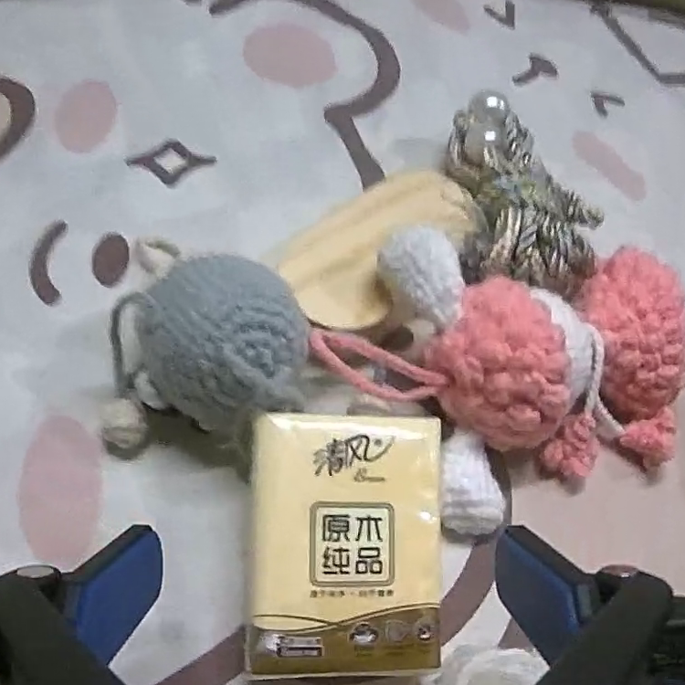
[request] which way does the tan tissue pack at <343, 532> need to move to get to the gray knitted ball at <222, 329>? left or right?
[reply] left
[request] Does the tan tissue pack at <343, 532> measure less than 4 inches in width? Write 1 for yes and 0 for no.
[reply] 1
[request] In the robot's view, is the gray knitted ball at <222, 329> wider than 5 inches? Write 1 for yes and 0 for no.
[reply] 0
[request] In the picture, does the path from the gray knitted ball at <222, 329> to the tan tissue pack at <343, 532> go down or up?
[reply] down
